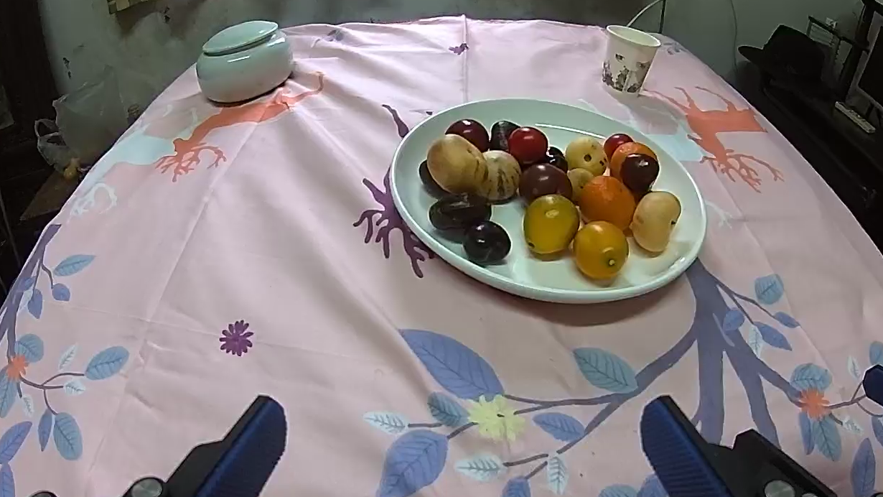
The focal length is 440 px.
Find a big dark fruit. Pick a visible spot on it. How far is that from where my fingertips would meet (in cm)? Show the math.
Where the fingertips would meet: at (460, 387), depth ~ 13.1 cm
Big dark fruit: at (487, 243), depth ~ 28.8 cm
Ahead = object depth - fingertip depth = 28.8 - 13.1 = 15.7 cm
Right of the fingertips ~ 1.8 cm
Down from the fingertips ~ -5.4 cm
Total distance = sqrt(ahead**2 + right**2 + down**2) = sqrt(15.7**2 + 1.8**2 + (-5.4)**2) = 16.7 cm
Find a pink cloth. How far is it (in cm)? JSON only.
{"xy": [232, 256], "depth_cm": 31.1}
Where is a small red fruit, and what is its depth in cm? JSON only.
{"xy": [527, 142], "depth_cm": 34.1}
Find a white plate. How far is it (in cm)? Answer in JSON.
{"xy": [567, 123], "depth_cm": 41.8}
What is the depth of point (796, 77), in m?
0.907
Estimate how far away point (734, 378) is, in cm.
24.9
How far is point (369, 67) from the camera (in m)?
0.545
